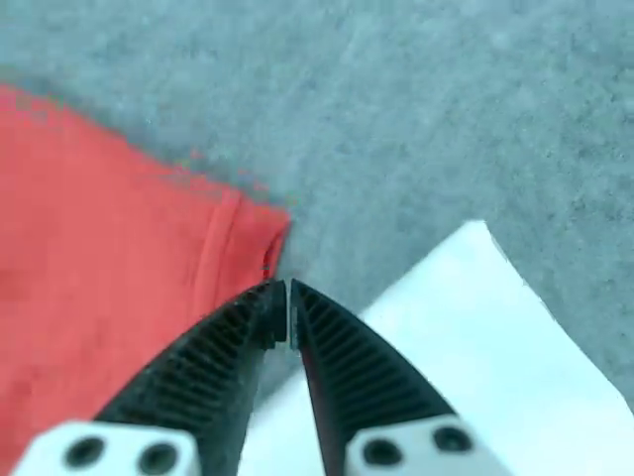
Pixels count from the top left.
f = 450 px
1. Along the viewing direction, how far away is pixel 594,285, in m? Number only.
0.208
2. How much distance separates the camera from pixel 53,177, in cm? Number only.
16.7
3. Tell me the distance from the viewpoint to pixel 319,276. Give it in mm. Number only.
189
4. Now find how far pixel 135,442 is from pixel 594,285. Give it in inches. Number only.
8.2
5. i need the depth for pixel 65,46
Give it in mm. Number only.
157
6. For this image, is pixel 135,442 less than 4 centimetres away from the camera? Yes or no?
no
